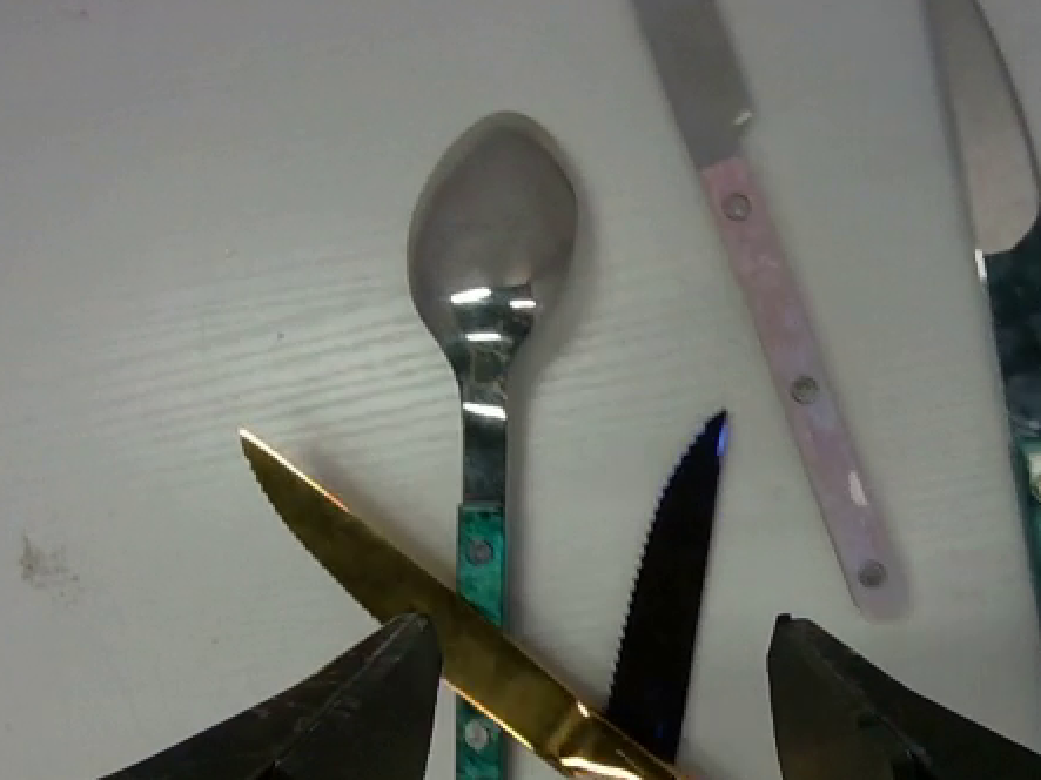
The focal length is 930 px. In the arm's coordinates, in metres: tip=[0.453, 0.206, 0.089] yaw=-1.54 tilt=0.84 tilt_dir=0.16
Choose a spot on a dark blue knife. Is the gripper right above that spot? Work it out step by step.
Dark blue knife: at (656, 654)
Where the gripper would land: (652, 585)
Error right in the image: about 0.000 m
Error up in the image: about -0.017 m
Image right, in the arm's axes = (cos(yaw), sin(yaw)) = (cos(-1.54), sin(-1.54)) = (0.031, -1.000)
Image up, in the arm's axes = (-sin(yaw), cos(yaw)) = (1.000, 0.031)
Move = error right * image right + error up * image up = 0.000 * (0.031, -1.000) + (-0.017) * (1.000, 0.031) = (-0.017, -0.001) m
Target = tip + move = (0.453, 0.206) + (-0.017, -0.001) = (0.436, 0.205) m
Distance to move = sqrt((-0.017)^2 + (-0.001)^2) = 0.017 m
Lined up (within 0.02 m)? 0.017 < 0.02, so yes
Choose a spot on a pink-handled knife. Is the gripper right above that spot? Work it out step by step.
Pink-handled knife: at (682, 24)
Where the gripper would land: (652, 585)
Error right in the image: about 0.009 m
Error up in the image: about 0.136 m
Image right, in the arm's axes = (cos(yaw), sin(yaw)) = (cos(-1.54), sin(-1.54)) = (0.031, -1.000)
Image up, in the arm's axes = (-sin(yaw), cos(yaw)) = (1.000, 0.031)
Move = error right * image right + error up * image up = 0.009 * (0.031, -1.000) + 0.136 * (1.000, 0.031) = (0.136, -0.005) m
Target = tip + move = (0.453, 0.206) + (0.136, -0.005) = (0.589, 0.201) m
Distance to move = sqrt(0.136^2 + (-0.005)^2) = 0.136 m
Lined up (within 0.02 m)? 0.136 >= 0.02, so no
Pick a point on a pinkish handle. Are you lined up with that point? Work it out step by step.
Pinkish handle: at (807, 393)
Where the gripper would land: (652, 585)
Error right in the image: about 0.037 m
Error up in the image: about 0.046 m
Image right, in the arm's axes = (cos(yaw), sin(yaw)) = (cos(-1.54), sin(-1.54)) = (0.031, -1.000)
Image up, in the arm's axes = (-sin(yaw), cos(yaw)) = (1.000, 0.031)
Move = error right * image right + error up * image up = 0.037 * (0.031, -1.000) + 0.046 * (1.000, 0.031) = (0.047, -0.036) m
Target = tip + move = (0.453, 0.206) + (0.047, -0.036) = (0.500, 0.170) m
Distance to move = sqrt(0.047^2 + (-0.036)^2) = 0.059 m
Lined up (within 0.02 m)? 0.059 >= 0.02, so no
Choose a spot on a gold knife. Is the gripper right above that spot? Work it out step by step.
Gold knife: at (489, 670)
Where the gripper would land: (652, 585)
Error right in the image: about -0.040 m
Error up in the image: about -0.020 m
Image right, in the arm's axes = (cos(yaw), sin(yaw)) = (cos(-1.54), sin(-1.54)) = (0.031, -1.000)
Image up, in the arm's axes = (-sin(yaw), cos(yaw)) = (1.000, 0.031)
Move = error right * image right + error up * image up = -0.040 * (0.031, -1.000) + (-0.020) * (1.000, 0.031) = (-0.021, 0.039) m
Target = tip + move = (0.453, 0.206) + (-0.021, 0.039) = (0.432, 0.245) m
Distance to move = sqrt((-0.021)^2 + 0.039^2) = 0.044 m
Lined up (within 0.02 m)? 0.044 >= 0.02, so no
